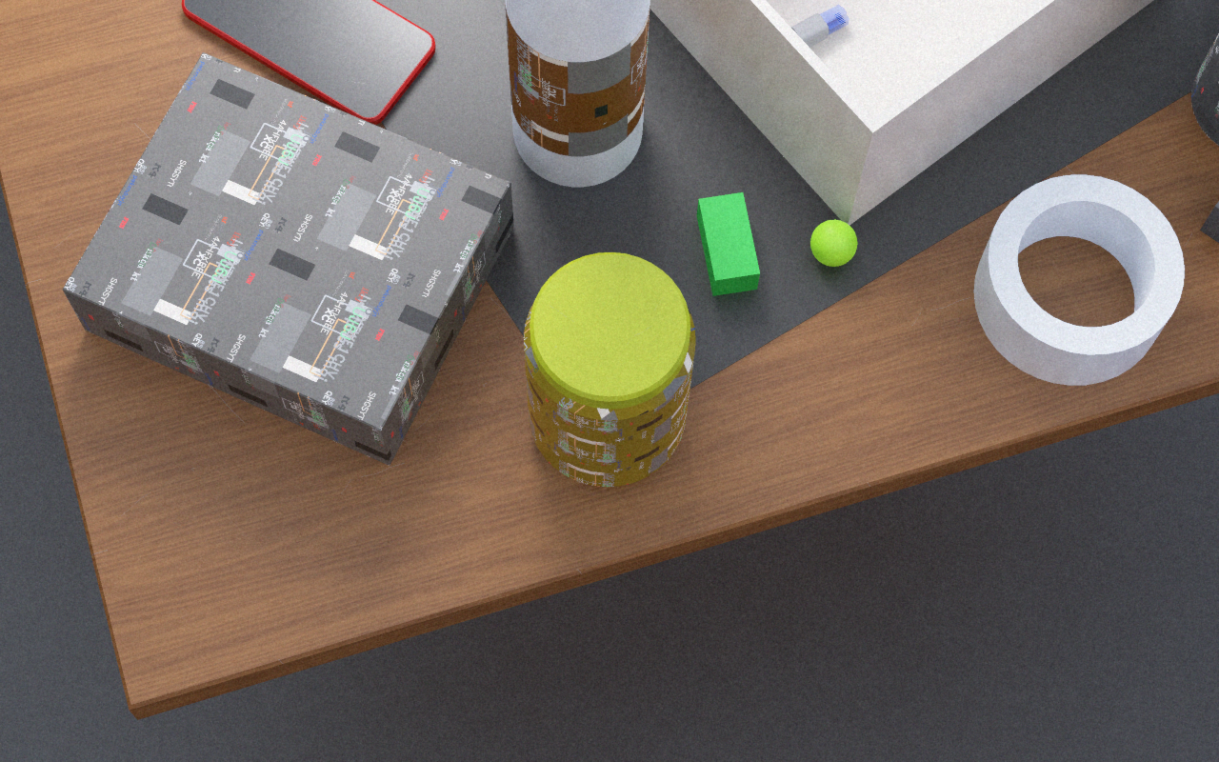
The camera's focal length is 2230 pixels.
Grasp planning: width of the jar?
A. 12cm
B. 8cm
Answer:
B
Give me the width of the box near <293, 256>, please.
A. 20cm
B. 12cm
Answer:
A
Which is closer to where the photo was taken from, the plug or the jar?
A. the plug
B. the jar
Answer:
B
